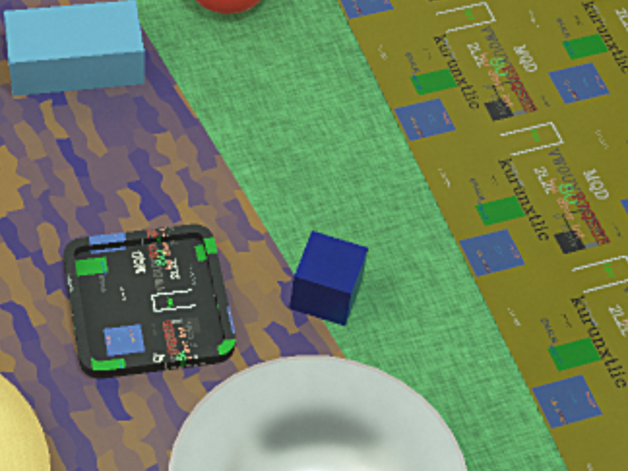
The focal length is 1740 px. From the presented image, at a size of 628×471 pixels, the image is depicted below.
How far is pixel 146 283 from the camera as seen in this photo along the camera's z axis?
120.4 centimetres

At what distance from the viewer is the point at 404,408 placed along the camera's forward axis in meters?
1.109

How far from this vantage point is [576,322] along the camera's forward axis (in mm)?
2047

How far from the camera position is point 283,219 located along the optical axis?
1.250 metres

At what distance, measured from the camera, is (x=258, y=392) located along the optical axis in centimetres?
111.3

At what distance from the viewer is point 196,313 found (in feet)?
3.915

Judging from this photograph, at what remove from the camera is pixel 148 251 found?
1.220m

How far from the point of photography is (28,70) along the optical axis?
1.274 m

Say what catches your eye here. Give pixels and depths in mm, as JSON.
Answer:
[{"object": "tray", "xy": [148, 301], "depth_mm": 1195}, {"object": "block", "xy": [74, 47], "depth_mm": 1276}]
